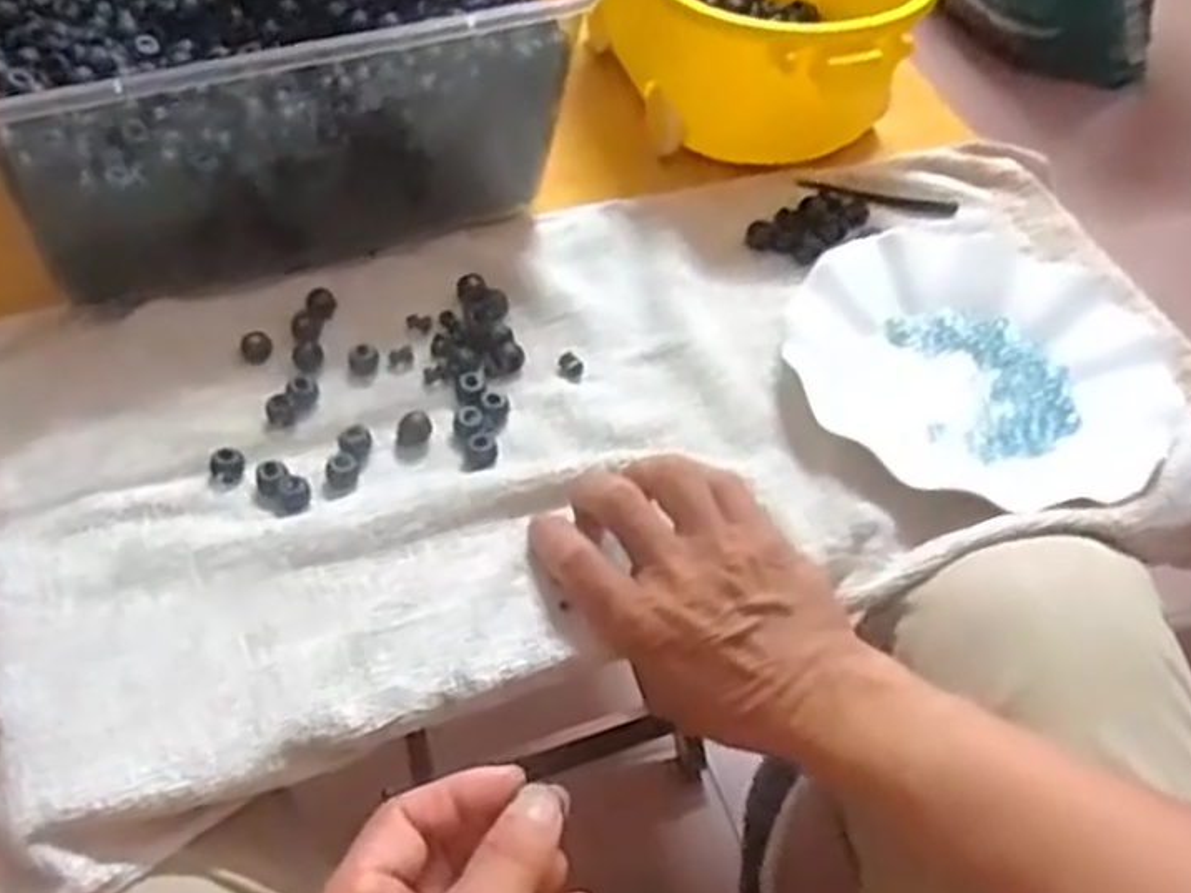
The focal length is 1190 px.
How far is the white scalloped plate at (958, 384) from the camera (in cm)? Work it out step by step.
Edge pixels: (794, 294), (1170, 447)
True size ~ 20.1 cm
Size in the image = sqrt((1170 - 794)**2 + (447 - 294)**2) = 406 px
Distance = focal length * true size / size in the image = 1190 * 20.1 / 406 = 58.9 cm
